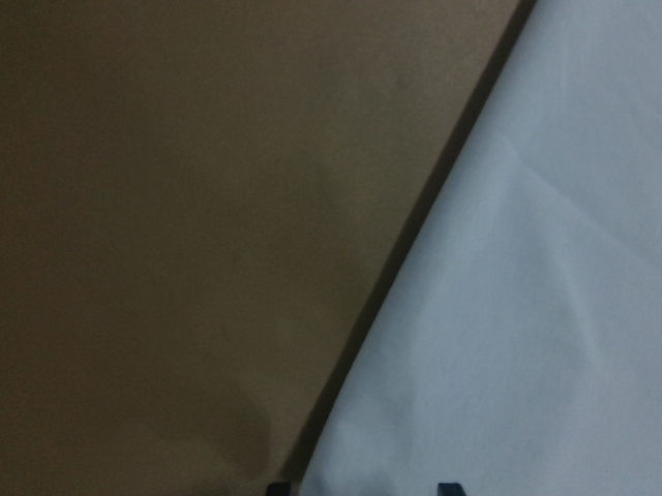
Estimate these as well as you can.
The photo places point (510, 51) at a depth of 6.6 inches.
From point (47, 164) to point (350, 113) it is 3.3 inches.
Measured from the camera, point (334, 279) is 6.2 inches away.
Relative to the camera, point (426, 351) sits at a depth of 6.8 inches.
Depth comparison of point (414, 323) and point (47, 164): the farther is point (414, 323).
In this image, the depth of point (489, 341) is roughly 7.2 inches.
